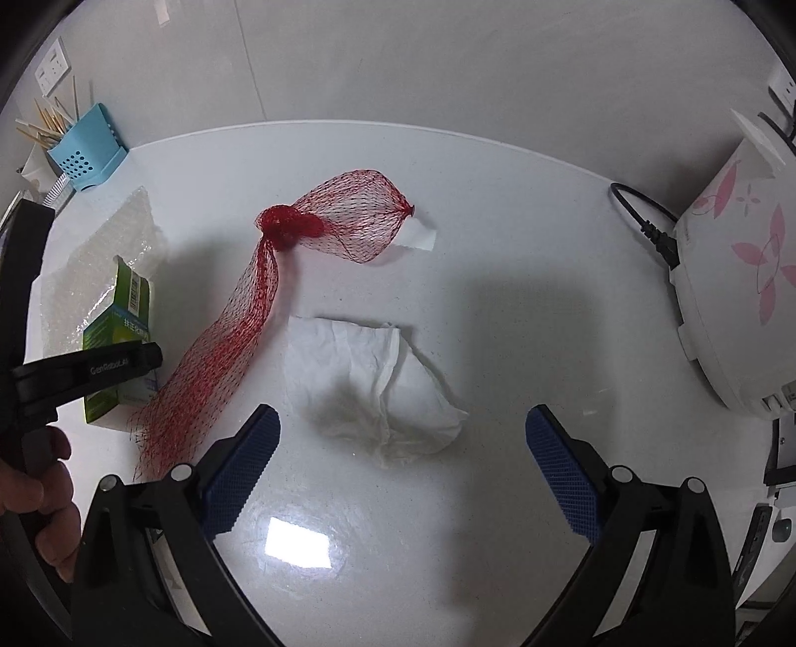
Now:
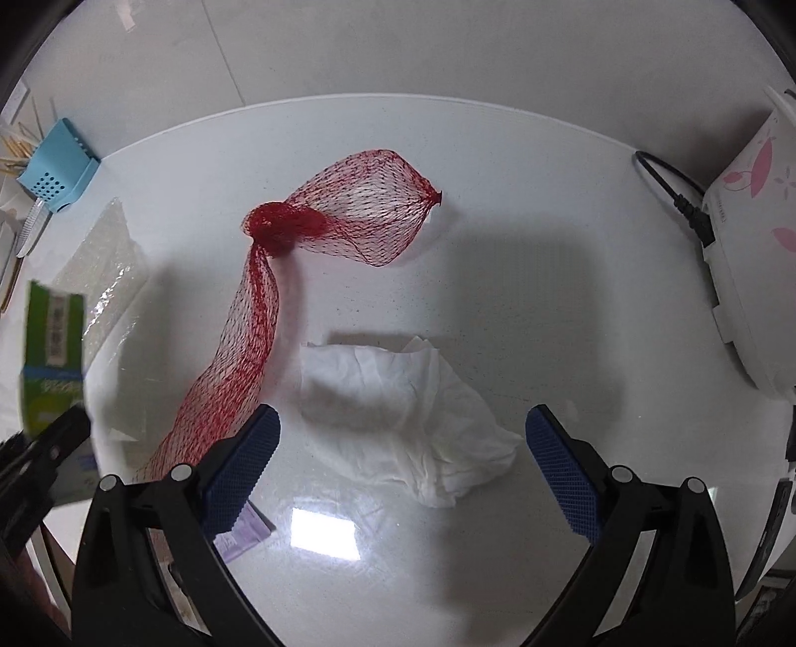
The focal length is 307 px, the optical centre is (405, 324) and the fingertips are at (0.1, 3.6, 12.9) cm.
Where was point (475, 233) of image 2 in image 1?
[446, 244]
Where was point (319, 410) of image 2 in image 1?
[298, 371]
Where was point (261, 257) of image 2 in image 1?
[268, 248]
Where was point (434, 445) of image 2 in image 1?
[389, 412]
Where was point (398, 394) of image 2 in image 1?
[362, 361]
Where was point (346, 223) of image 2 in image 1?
[337, 226]
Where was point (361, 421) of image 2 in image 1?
[331, 382]
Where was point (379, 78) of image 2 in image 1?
[382, 109]
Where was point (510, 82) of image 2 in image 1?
[496, 118]
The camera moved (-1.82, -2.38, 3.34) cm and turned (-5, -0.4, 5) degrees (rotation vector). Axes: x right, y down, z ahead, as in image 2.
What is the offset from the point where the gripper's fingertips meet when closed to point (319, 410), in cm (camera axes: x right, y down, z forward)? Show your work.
Match in image 1: (298, 371)
Lens distortion: small
Without the rotation = (298, 371) rotated by (5, 0.4, -5) degrees = (305, 353)
Shift in y = 353 - 410 = -57 px
Pixels from centre = 353 - 324 = 29 px
Depth = (focal length * move down - pixels from centre * move ahead) / shift = (307 * (-2.38) - 29 * 3.34) / (-57) = (-730.66 - 96.86) / (-57) = -827.52 / (-57) = 14.5 cm
Right of the camera ≈ -4.3 cm
Down from the camera ≈ 4.3 cm
From the fingertips = (right, down, depth) - fingertips = (-4.3, 4.3, 14.5) - (0.1, 3.6, 12.9) = (-4.4, 0.7, 1.6) cm
If I closed now, would that point be between the fingertips? maybe
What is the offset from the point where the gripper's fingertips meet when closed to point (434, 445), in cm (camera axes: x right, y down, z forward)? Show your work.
Match in image 1: (389, 412)
Lens distortion: too large to triangulate
Estimated depth ≈ 14.3 cm
Right of the camera ≈ 1.4 cm
Down from the camera ≈ 6.0 cm
From the fingertips = (right, down, depth) - fingertips = (1.4, 6.0, 14.3) - (0.1, 3.6, 12.9) = (1.3, 2.4, 1.4) cm
If I closed now, would that point be between the fingertips? no
